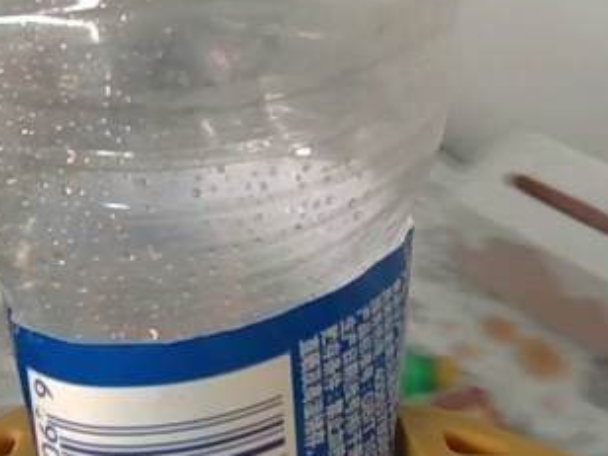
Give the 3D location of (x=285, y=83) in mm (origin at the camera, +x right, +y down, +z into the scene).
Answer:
(-2, -12, 66)

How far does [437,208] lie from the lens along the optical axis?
30.86 inches

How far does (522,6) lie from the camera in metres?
0.714

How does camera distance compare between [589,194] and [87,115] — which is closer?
[87,115]

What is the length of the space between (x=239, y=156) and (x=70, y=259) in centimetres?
1.6

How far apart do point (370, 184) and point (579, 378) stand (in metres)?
0.624

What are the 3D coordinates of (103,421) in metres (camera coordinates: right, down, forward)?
(-0.016, 0.016, 0.063)

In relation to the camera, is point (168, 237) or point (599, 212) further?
point (599, 212)

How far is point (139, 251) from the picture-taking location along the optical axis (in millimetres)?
62

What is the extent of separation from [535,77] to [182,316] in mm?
733

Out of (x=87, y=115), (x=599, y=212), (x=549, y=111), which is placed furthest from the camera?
(x=549, y=111)

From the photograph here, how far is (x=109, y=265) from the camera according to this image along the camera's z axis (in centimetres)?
6.3

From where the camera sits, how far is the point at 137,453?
64 mm

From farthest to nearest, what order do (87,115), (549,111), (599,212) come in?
1. (549,111)
2. (599,212)
3. (87,115)

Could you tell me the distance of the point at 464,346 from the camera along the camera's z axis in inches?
26.24

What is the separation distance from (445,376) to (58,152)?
55.9 cm

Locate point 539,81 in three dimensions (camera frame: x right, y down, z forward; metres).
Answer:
(0.219, -0.138, 0.741)

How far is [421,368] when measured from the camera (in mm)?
603

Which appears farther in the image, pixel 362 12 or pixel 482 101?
pixel 482 101

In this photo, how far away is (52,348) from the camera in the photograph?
63 mm

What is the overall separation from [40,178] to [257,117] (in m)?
0.019

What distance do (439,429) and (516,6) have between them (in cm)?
69.5

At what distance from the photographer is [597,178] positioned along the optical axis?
26.94 inches
